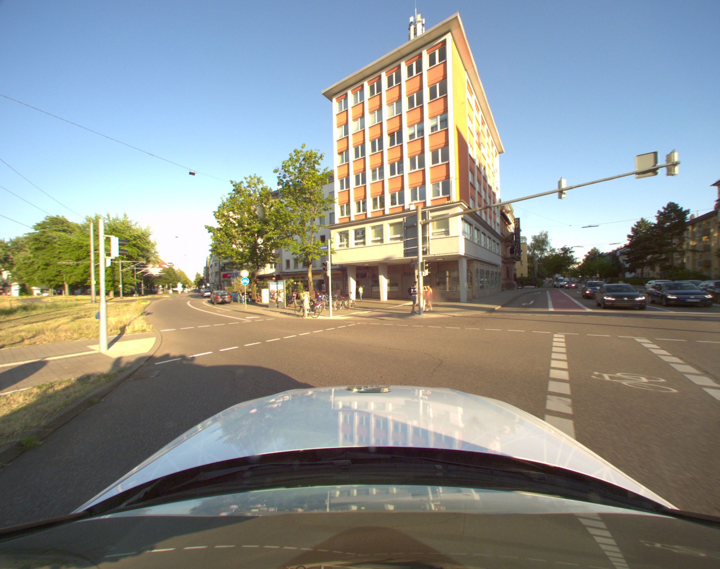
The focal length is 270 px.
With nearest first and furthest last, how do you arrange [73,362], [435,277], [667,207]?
1. [73,362]
2. [435,277]
3. [667,207]

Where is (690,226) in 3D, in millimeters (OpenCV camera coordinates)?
(65212, -11165, 53923)

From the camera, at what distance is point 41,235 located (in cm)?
5095

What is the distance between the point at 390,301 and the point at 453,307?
9.11 metres

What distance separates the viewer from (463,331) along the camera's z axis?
353 inches

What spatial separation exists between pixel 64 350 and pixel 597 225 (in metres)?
45.4

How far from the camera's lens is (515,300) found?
25.8 metres

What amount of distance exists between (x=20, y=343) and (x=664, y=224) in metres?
80.2

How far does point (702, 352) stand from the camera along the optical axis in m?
5.57

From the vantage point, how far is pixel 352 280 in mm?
30885

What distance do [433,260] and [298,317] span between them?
54.7 ft

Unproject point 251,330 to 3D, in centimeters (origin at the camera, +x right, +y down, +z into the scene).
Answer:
(-447, 185, 1060)

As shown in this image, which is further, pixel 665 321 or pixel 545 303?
pixel 545 303

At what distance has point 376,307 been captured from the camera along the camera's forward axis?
21648 mm

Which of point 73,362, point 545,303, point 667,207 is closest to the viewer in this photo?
point 73,362

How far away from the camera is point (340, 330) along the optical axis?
10.2 m

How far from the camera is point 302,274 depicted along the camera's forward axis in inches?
1618

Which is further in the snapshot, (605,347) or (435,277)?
(435,277)

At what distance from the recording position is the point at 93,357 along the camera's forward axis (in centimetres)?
643

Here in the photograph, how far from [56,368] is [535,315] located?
16.7m

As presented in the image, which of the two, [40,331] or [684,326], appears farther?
[40,331]

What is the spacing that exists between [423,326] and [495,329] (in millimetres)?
2550

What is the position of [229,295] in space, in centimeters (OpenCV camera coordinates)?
(-1541, 142, 3058)
